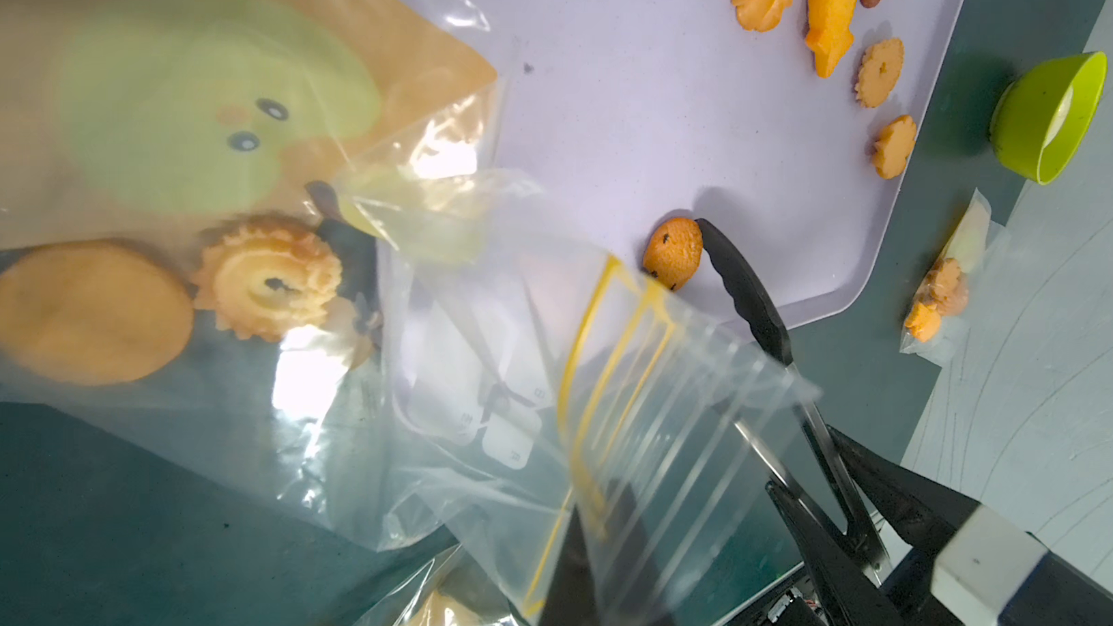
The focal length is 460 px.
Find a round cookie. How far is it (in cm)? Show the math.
Position in the image: (87, 313)
Opposite edges: (82, 242), (97, 384)
Size in pixels = sqrt((97 - 82)^2 + (384 - 242)^2) = 143 px
Physical size: about 4.0 cm
Distance = focal length * physical size / size in pixels = 460 * 4.0 / 143 = 12.9 cm
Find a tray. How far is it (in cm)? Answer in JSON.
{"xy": [665, 111], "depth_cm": 22.5}
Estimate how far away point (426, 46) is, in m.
0.149
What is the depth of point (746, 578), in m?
0.514
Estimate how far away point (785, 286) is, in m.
0.339
